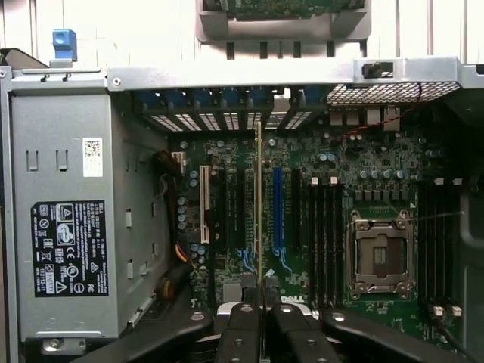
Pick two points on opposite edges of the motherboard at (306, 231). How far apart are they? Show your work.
Physical size ≈ 31.7 cm
Edges: (178, 231), (457, 231)
Size in the image = 457 - 178 = 279 px
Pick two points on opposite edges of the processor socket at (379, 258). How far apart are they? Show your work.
Physical size ≈ 8.4 cm
Edges: (379, 219), (380, 293)
Size in the image = √((380 - 379)² + (293 - 219)²) = 74 px
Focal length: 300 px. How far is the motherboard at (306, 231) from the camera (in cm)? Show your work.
Depth = focal length · physical size / size in the image = 300 · 31.7 / 279 = 34.1 cm
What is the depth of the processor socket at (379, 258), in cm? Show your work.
Depth = focal length · physical size / size in the image = 300 · 8.4 / 74 = 34.1 cm
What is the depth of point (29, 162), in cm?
19.5
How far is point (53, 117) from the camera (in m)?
0.193
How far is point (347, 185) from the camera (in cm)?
33.6
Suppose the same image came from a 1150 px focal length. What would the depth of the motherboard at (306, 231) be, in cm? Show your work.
Depth = focal length · physical size / size in the image = 1150 · 31.7 / 279 = 130.7 cm
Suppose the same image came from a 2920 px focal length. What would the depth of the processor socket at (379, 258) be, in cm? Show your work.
Depth = focal length · physical size / size in the image = 2920 · 8.4 / 74 = 331.5 cm
